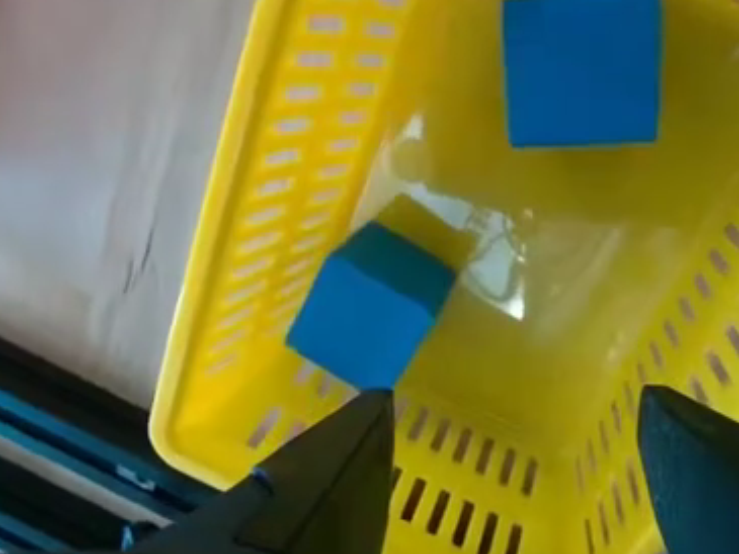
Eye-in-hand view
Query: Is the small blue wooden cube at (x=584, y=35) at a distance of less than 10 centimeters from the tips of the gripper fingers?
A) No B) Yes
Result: B
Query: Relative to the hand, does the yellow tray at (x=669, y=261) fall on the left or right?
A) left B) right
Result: B
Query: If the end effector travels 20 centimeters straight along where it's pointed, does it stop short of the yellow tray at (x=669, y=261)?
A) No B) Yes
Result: A
